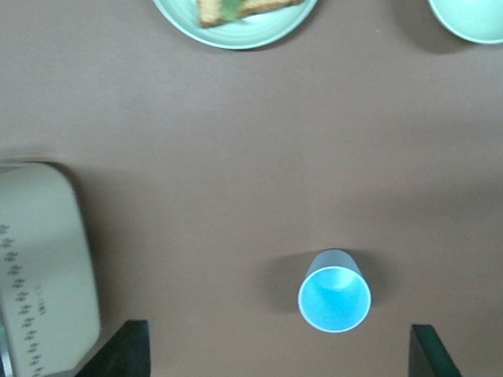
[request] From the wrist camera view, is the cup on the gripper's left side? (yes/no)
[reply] no
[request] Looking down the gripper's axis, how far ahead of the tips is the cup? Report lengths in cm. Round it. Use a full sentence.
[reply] The along-axis distance from the fingertips to the cup works out to 37 cm.
